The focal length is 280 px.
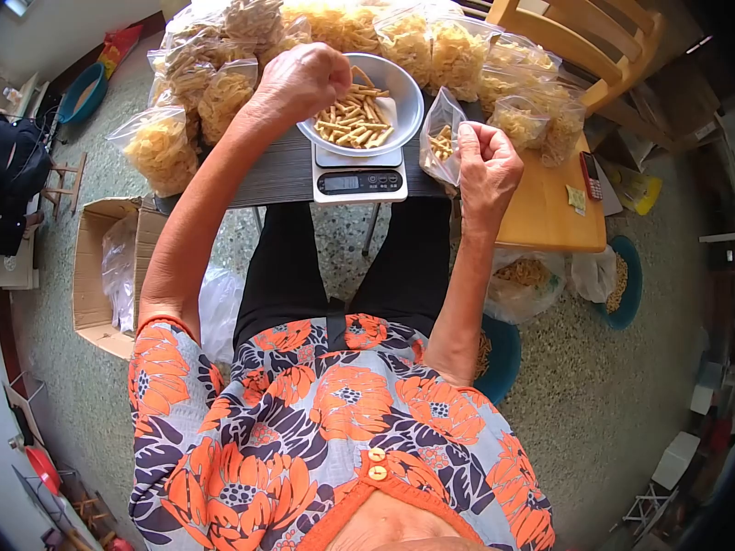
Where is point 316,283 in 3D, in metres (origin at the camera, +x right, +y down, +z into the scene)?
(-0.110, 0.018, 0.603)

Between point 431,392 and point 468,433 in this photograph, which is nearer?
point 468,433

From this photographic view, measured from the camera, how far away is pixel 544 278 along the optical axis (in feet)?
2.653

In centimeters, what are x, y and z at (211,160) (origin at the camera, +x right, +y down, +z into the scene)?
(-13.8, -10.3, 20.9)

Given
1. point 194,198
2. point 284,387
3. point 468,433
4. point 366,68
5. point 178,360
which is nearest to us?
point 178,360

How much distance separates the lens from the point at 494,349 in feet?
3.057

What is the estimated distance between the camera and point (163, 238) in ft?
0.718

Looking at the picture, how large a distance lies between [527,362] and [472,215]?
1022 millimetres

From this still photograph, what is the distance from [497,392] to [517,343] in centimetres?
21.2

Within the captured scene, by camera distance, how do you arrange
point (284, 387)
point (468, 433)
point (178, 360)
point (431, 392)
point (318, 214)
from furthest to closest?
1. point (318, 214)
2. point (431, 392)
3. point (284, 387)
4. point (468, 433)
5. point (178, 360)

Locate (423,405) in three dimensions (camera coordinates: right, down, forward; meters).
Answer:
(0.063, 0.142, 0.282)

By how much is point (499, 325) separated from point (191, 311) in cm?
93.4

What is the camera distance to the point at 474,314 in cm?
31.4

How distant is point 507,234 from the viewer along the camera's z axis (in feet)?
1.702

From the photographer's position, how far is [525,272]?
815 millimetres

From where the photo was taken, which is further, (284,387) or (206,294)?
(206,294)

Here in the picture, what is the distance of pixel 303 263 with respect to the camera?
0.597 meters

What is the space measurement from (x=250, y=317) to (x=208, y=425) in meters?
0.327

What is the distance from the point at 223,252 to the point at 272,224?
0.426m

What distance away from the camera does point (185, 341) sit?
0.208 metres

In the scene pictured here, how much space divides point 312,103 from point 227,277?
0.737m

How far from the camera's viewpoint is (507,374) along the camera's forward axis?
885 mm

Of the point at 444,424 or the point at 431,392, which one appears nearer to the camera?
the point at 444,424
